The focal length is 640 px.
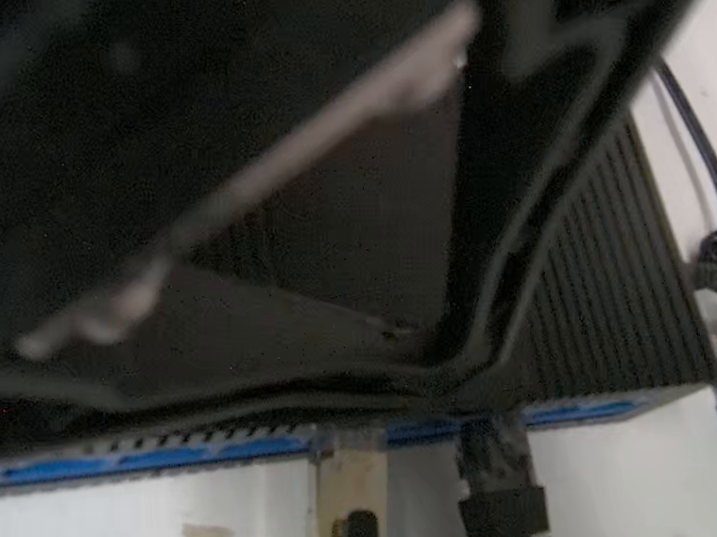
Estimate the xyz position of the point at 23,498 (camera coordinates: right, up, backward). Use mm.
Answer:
(-51, -33, -92)

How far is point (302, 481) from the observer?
0.362ft

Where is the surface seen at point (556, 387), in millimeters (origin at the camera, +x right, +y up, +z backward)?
(34, -20, -110)

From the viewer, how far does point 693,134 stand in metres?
0.21

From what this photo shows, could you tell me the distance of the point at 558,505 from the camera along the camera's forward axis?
130 mm

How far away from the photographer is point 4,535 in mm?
89

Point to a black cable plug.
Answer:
(505, 528)

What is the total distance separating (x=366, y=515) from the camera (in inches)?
3.55

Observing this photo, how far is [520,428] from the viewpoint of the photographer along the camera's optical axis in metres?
0.11

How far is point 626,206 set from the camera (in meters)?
0.14

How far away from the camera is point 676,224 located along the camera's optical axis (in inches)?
7.39
